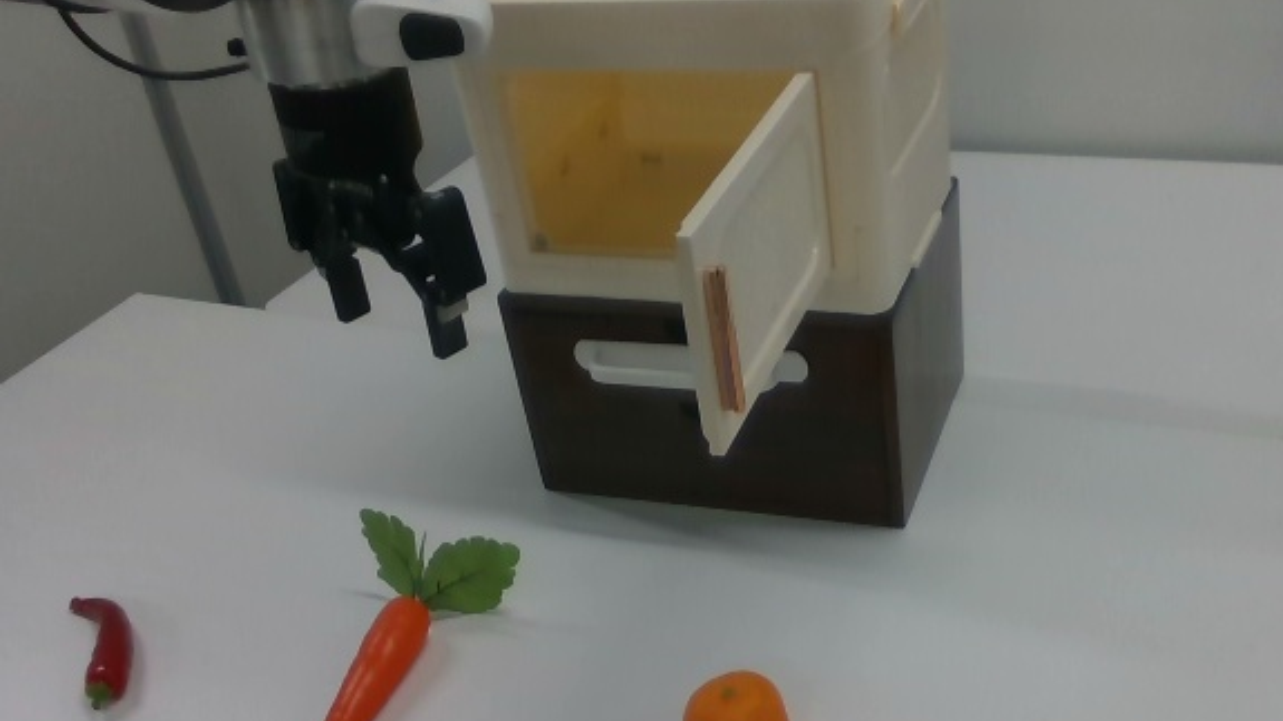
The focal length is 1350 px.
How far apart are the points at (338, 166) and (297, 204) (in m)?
0.095
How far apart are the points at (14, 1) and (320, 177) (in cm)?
16.6
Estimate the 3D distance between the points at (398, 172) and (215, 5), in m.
0.143
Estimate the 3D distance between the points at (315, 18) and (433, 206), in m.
0.112
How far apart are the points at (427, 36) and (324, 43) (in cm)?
5.2
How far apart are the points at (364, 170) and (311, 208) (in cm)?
10.4
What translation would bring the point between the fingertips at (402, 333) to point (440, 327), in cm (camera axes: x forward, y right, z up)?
-4.3, 3.2, 0.1
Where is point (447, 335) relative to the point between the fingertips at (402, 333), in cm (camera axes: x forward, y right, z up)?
-4.3, 3.6, -0.4
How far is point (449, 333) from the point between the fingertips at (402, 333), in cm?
5.9
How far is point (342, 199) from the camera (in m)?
0.785
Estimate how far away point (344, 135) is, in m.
0.730
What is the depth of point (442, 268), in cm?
75.3
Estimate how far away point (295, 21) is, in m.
0.690
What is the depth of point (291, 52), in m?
0.699
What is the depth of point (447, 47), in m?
0.717
